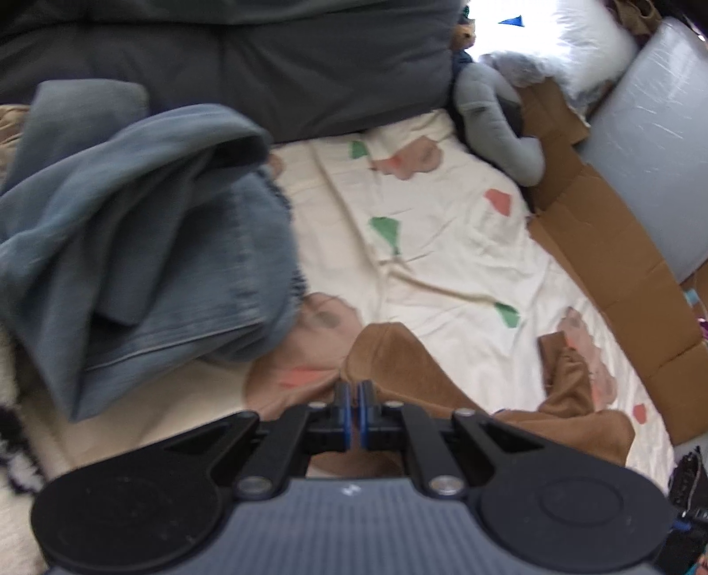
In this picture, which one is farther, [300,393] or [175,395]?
[300,393]

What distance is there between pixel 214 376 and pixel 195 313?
0.258 feet

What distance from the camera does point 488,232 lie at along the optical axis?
0.495 meters

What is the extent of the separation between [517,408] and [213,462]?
0.390 metres

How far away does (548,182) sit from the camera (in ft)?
2.124

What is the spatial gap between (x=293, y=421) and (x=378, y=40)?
52.8 centimetres

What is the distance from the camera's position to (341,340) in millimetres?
320

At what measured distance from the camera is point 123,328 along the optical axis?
0.173 meters

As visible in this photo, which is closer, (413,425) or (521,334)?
(413,425)

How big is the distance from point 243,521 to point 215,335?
0.175 m

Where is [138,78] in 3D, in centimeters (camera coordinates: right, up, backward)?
(-23.8, 25.6, -23.6)

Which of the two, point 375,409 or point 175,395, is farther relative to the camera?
point 175,395

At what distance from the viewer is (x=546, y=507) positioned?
0.044m

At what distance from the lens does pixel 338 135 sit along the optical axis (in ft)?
1.641

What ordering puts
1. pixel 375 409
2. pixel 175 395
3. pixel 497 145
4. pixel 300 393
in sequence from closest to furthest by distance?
pixel 375 409
pixel 175 395
pixel 300 393
pixel 497 145

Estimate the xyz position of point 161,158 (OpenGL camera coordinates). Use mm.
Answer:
(-97, 76, -134)

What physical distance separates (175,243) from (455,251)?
0.376 meters

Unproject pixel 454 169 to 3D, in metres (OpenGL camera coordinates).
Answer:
(0.178, 0.240, -0.510)

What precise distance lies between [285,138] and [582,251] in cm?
69.0

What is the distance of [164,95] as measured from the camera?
272mm

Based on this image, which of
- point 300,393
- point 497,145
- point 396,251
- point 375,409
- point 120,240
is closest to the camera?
point 375,409

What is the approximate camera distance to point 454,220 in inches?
18.88

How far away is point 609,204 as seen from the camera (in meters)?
0.538
